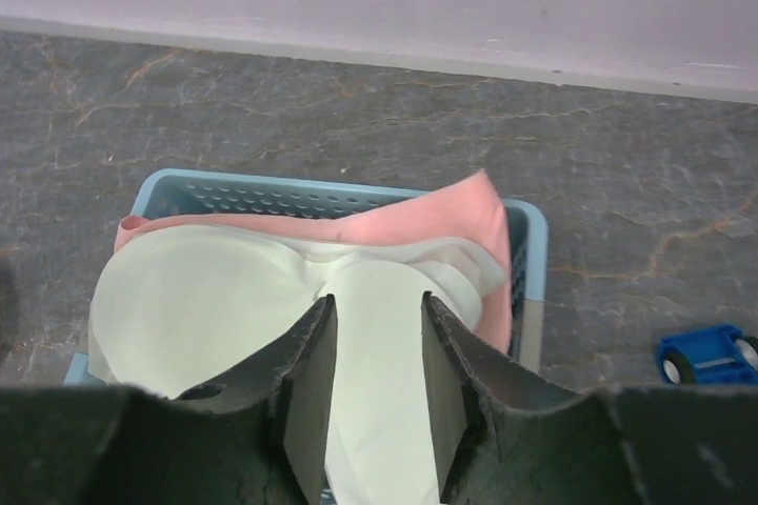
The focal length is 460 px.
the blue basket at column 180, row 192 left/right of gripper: left
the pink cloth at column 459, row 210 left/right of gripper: right
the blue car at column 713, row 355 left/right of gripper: right
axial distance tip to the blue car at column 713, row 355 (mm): 57
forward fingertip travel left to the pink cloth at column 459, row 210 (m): 0.11
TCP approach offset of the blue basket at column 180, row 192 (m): 0.19
